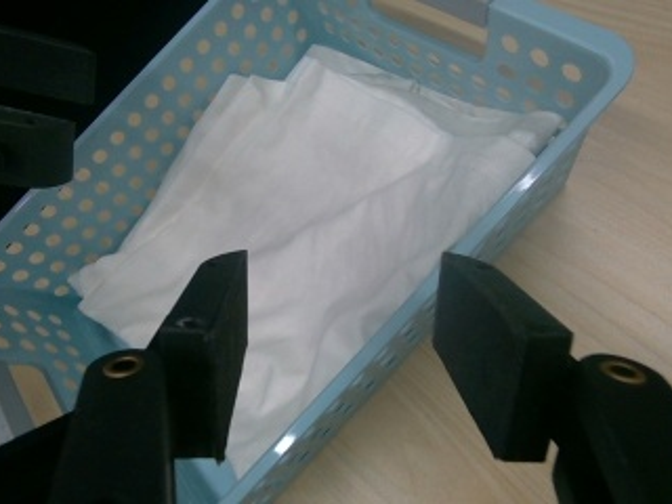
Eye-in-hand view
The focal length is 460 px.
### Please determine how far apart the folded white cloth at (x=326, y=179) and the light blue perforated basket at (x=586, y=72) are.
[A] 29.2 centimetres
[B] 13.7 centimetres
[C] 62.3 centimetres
[B]

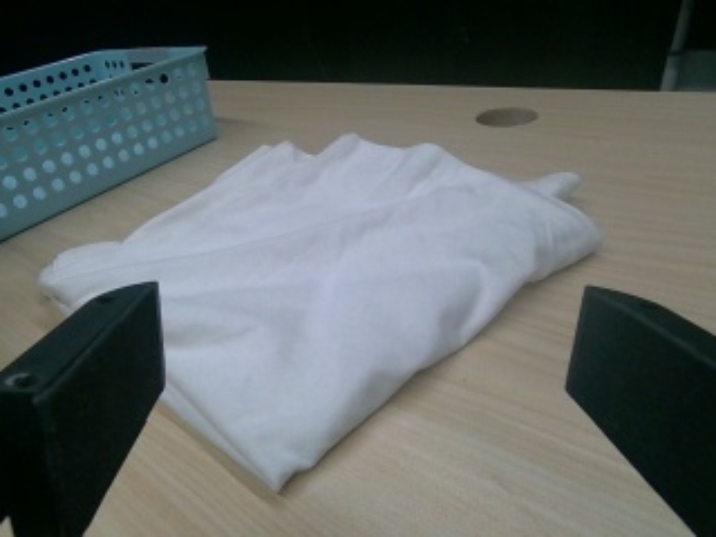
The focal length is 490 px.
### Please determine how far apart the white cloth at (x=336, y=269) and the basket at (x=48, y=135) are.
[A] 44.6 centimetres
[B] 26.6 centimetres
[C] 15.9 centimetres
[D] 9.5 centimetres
[B]

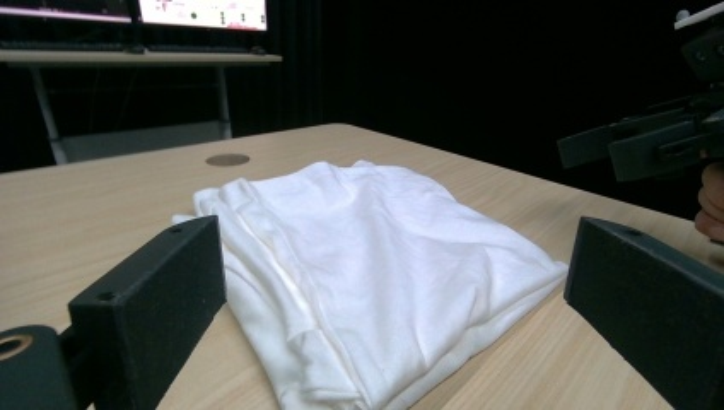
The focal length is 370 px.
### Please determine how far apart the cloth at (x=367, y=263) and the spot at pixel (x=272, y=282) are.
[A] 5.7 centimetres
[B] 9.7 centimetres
[A]

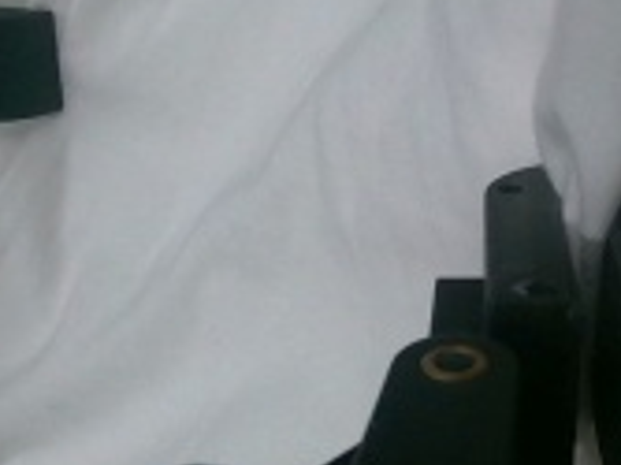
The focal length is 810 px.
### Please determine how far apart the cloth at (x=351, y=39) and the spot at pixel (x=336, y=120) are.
1.7 centimetres

